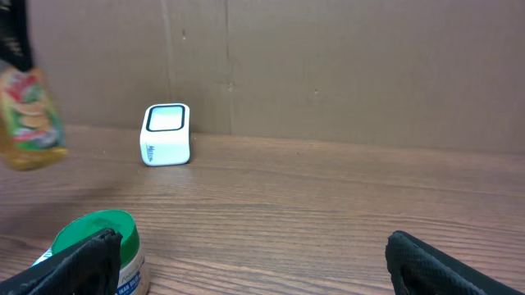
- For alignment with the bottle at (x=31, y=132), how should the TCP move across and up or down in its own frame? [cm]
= left: 25.0, down: 3.4
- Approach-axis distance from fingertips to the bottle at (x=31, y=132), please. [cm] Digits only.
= 19.3
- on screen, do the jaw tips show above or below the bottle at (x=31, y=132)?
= below
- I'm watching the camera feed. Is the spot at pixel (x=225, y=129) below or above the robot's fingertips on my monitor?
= above
